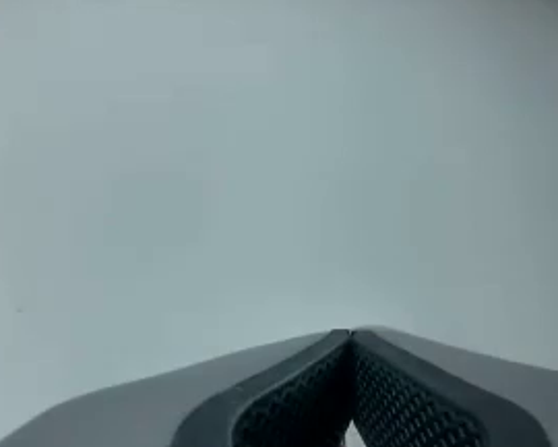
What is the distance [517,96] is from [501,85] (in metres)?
0.07

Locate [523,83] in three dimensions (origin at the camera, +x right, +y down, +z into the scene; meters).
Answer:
(0.815, -0.457, 0.781)

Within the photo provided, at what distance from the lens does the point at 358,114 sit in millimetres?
727

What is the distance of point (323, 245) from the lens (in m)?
0.66

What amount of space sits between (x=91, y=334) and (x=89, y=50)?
0.71m

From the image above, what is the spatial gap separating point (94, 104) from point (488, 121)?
3.523 ft

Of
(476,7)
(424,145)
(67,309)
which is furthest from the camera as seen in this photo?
(476,7)

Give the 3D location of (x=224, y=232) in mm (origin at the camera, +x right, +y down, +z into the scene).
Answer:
(-114, 20, 661)

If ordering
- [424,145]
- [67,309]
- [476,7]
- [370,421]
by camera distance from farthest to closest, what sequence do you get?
[476,7] > [424,145] > [67,309] > [370,421]

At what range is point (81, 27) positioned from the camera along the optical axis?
755 mm

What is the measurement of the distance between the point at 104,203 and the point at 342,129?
57.0cm

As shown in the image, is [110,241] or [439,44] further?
[439,44]

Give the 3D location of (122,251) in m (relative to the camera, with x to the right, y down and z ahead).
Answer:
(-0.328, 0.063, 0.648)

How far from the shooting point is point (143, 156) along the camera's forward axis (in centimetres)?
69.0

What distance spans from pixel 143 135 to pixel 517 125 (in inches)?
41.10

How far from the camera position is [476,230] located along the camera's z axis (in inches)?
26.55

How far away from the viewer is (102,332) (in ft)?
2.02

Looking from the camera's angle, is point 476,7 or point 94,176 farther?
point 476,7

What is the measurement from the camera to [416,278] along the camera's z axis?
2.127ft

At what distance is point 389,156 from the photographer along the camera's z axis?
2.320 ft

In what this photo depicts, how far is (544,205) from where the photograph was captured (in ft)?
2.28

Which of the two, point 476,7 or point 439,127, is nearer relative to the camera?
point 439,127

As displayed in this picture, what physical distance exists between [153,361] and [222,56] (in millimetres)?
720
